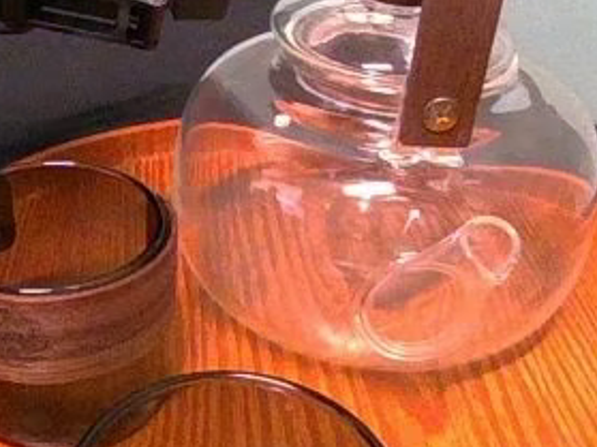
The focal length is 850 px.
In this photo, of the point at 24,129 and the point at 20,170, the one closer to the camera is the point at 20,170.
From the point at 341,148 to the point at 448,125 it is 3.2 cm.
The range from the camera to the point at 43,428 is 22.8 cm.
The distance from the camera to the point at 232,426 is 19.0 cm.
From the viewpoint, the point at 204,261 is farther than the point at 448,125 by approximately 4.9 cm.
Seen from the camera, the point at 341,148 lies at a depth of 24.4 cm.
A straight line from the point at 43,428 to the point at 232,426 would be 6.9 cm long.
